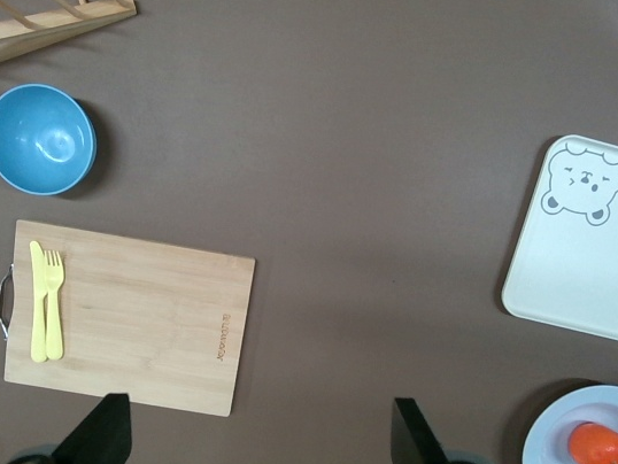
Prompt: From the viewpoint of this shot, is the plate at (550, 462) under 30 centimetres away?
Response: no

Prompt: the depth at the surface at (175, 257)? Answer in centimeters. Use a full sentence.
Response: As far as I can tell, the surface at (175, 257) is 60.9 centimetres from the camera.

Prompt: What is the distance between the camera and the surface at (612, 25)? Answer in centimeters. Use a full sentence.
Response: The camera is separated from the surface at (612, 25) by 63.3 centimetres.

Prompt: What depth does the camera see the surface at (215, 51) at? Answer in centimeters. Use a full sentence.
Response: The surface at (215, 51) has a depth from the camera of 59.8 centimetres.

Prompt: Please estimate how far the plate at (550, 462) lies from the surface at (527, 445). Answer in centimeters. Use a full sentence.
Response: distance from the plate at (550, 462) to the surface at (527, 445) is roughly 5.8 centimetres

Prompt: Could you work out the distance between the surface at (105, 172) and the surface at (556, 116)? Answer in centimeters. Use a full sentence.
Response: Taking depth into account, the surface at (105, 172) and the surface at (556, 116) are 63.1 centimetres apart.

Prompt: Could you estimate how far the surface at (56, 216) is from the camera? Answer in centimeters. Use a full sentence.
Response: As far as I can tell, the surface at (56, 216) is 60.3 centimetres from the camera.

